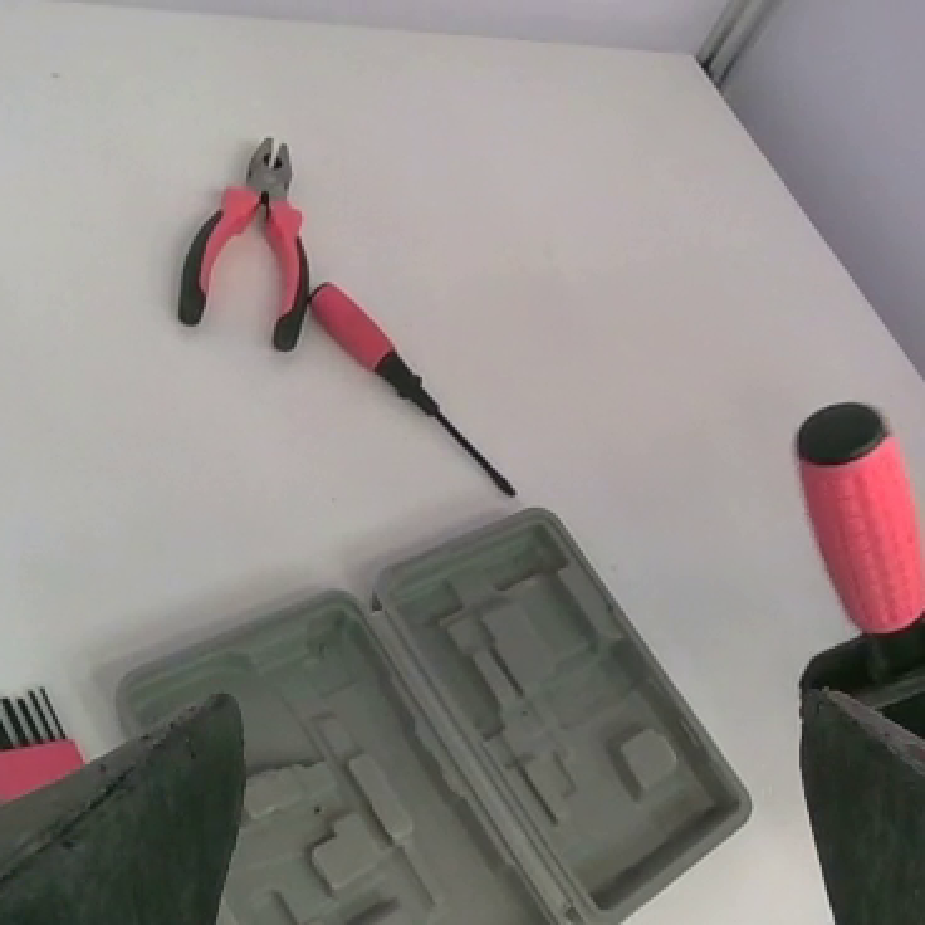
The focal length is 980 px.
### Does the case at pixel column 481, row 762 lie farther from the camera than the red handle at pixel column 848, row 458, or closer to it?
farther

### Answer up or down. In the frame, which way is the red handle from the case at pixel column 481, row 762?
up

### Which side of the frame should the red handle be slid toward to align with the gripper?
left

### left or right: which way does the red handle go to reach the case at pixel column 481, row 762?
left

